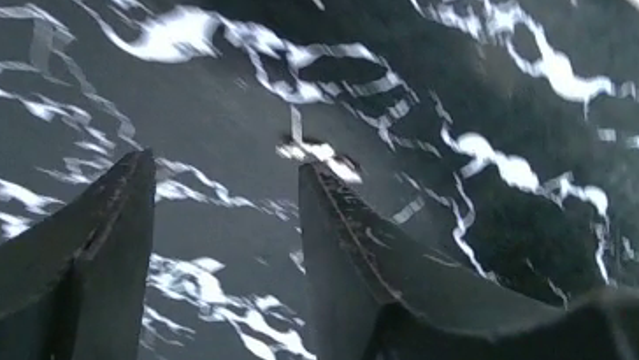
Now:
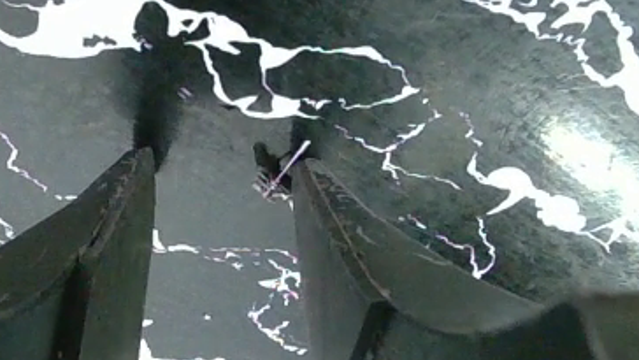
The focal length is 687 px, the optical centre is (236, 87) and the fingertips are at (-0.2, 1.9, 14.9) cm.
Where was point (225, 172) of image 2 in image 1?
[270, 141]
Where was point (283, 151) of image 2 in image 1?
[310, 126]
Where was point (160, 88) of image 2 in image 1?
[224, 80]
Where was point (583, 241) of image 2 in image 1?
[540, 199]
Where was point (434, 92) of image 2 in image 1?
[411, 79]
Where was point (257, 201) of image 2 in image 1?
[294, 163]
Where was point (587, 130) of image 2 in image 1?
[525, 107]
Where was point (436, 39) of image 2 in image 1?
[407, 42]
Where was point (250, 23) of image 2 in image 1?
[281, 33]
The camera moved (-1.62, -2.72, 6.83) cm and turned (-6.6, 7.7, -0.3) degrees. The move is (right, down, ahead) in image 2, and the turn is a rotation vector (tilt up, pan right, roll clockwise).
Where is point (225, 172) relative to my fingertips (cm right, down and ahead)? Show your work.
Same point in image 1: (270, 141)
Lens distortion: small
Corrected for the turn = (270, 141) rotated by (6.6, -7.7, 0.3) degrees = (177, 62)
Shift in y = 62 - 172 = -110 px
Pixels from centre = 62 - 87 = -25 px
Depth = (focal length * move down - pixels from centre * move ahead) / shift = (687 * (-2.72) - (-25) * 6.83) / (-110) = (-1868.64 - (-170.75)) / (-110) = -1697.89 / (-110) = 15.4 cm
Right of the camera = (x - centre x) * depth / focal length = (225 - 236) * 15.4 / 687 = -0.2 cm
Down from the camera = (y - centre y) * depth / focal length = (172 - 87) * 15.4 / 687 = 1.9 cm
From the fingertips = (right, down, depth) - fingertips = (-0.2, 1.9, 15.4) - (-0.2, 1.9, 14.9) = (0.0, 0.0, 0.5) cm
Would the fingertips close on that exact spot? yes
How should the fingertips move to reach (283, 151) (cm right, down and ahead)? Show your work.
Same point in image 1: (310, 126)
Lens distortion: small
Corrected for the turn = (310, 126) rotated by (6.6, -7.7, 0.3) degrees = (217, 47)
Shift in y = 47 - 151 = -104 px
Pixels from centre = 47 - 87 = -40 px
Depth = (focal length * move down - pixels from centre * move ahead) / shift = (687 * (-2.72) - (-40) * 6.83) / (-104) = (-1868.64 - (-273.2)) / (-104) = -1595.44 / (-104) = 15.3 cm
Right of the camera = (x - centre x) * depth / focal length = (283 - 236) * 15.3 / 687 = 1.0 cm
Down from the camera = (y - centre y) * depth / focal length = (151 - 87) * 15.3 / 687 = 1.4 cm
From the fingertips = (right, down, depth) - fingertips = (1.0, 1.4, 15.3) - (-0.2, 1.9, 14.9) = (1.2, -0.5, 0.4) cm
Would the fingertips close on that exact spot? maybe
